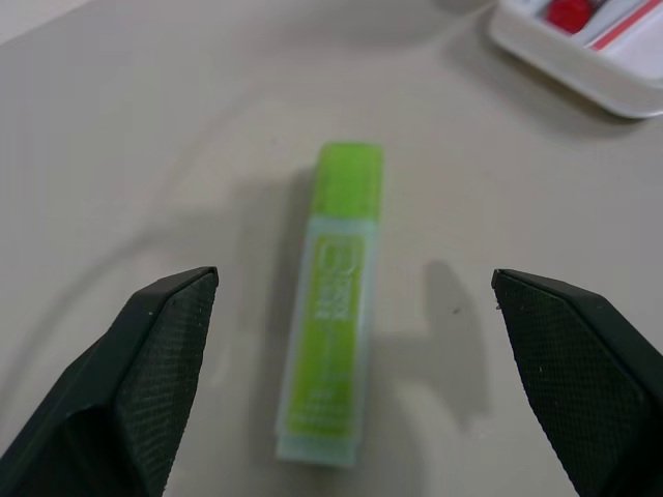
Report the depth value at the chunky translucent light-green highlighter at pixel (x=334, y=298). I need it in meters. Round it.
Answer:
0.11 m from the camera.
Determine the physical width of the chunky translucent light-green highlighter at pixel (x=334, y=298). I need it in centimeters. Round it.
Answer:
2 cm, roughly.
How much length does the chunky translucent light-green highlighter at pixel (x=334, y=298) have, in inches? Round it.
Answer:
around 4 in
